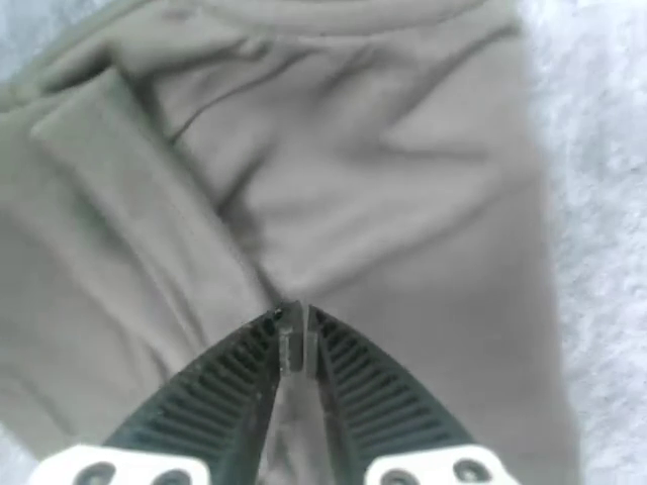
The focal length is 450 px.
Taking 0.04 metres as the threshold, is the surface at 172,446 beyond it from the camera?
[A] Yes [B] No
A
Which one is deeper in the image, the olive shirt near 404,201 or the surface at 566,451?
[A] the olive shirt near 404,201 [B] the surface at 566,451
B
